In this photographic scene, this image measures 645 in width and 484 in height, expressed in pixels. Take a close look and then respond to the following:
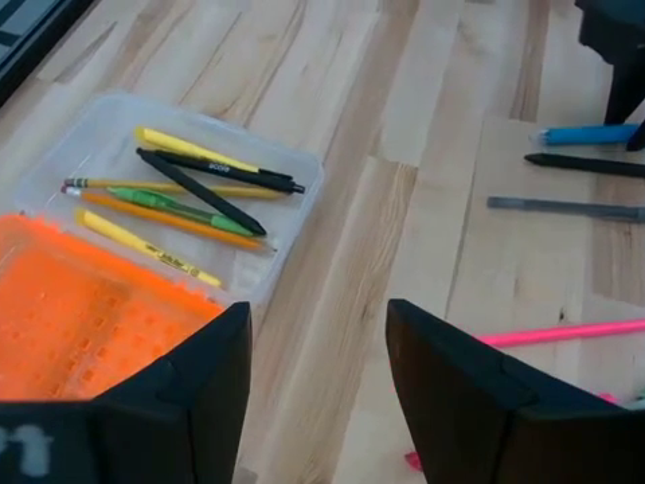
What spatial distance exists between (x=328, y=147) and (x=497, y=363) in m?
0.329

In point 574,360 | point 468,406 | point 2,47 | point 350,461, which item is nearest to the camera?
point 468,406

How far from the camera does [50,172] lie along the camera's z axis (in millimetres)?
357

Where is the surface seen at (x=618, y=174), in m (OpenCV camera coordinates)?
(0.243, -0.056, 0.379)

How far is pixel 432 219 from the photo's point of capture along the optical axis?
0.353 meters

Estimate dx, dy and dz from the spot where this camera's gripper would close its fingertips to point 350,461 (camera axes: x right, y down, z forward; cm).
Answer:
(1.6, 11.5, 15.8)

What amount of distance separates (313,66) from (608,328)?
332mm

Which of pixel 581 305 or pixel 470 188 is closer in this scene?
pixel 581 305

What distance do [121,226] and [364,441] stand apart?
24.0cm

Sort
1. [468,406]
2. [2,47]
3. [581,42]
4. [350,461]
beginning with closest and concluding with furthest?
[468,406] < [350,461] < [581,42] < [2,47]

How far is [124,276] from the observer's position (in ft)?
1.002

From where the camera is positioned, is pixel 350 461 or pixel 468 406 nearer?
pixel 468 406

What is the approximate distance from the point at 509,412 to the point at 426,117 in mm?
375

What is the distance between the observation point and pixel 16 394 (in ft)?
0.894

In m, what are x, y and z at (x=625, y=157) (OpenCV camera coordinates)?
(0.253, -0.070, 0.387)

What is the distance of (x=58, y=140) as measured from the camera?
38.2 centimetres

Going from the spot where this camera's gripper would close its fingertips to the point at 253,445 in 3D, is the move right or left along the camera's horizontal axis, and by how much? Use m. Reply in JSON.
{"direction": "left", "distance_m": 0.044}

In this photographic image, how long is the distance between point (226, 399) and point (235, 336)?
0.040 feet

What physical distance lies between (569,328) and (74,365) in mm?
341

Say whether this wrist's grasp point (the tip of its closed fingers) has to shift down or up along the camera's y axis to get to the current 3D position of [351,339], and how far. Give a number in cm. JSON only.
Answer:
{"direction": "down", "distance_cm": 4.7}

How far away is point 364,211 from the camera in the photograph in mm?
355

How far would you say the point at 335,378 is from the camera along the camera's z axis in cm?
29.1

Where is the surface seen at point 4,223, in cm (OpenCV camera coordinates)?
(-23.9, -1.4, 30.5)

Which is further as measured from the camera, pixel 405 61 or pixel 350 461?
pixel 405 61

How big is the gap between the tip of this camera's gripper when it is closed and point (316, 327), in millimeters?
202

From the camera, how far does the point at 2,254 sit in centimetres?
31.3

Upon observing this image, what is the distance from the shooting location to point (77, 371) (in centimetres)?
28.2
